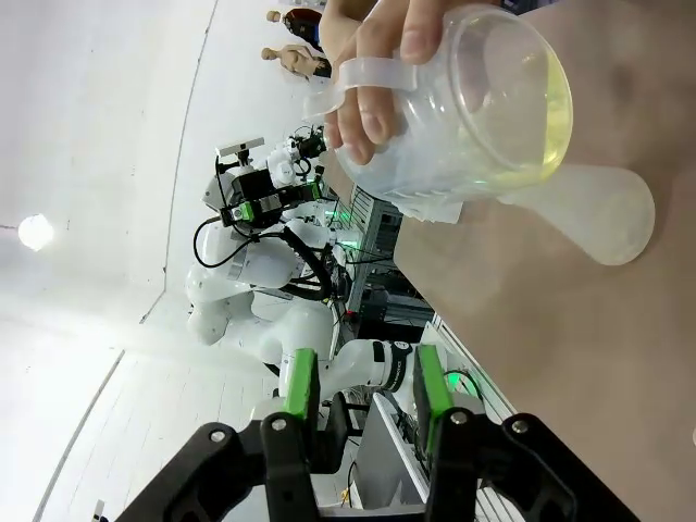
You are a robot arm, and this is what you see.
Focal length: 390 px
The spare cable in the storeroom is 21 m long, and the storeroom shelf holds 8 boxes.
[request] Please compare the flask at (609, 218) and point (248, 119) and say which is nearer to the camera.
[reply] the flask at (609, 218)
[request] Not the pixel distance, the real one: how far is point (388, 290) from point (595, 237), in m?
[reply] 2.05 metres
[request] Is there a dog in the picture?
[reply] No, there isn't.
[request] What is the distance between point (612, 255) and the flask at (609, 218), measured point to point, in m?
[reply] 0.05 metres
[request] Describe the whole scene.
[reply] The view is turned on its side and shows a brown tabletop where a person's hand holds a clear beaker with yellow liquid beside a translucent flask. A black gripper with green-tipped fingers is at the edge of the view. Behind the table are white robot arms with black cables, pale walls, a bright round light and some small figures.
[request] Is point (595, 237) or point (541, 258) the nearer one?
[reply] point (595, 237)
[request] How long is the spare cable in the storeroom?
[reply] The spare cable is 21 m long.
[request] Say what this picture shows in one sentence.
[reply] A hand holds a clear plastic beaker with a little yellow liquid near a translucent flask on a brown table, with white robot arms in the background.
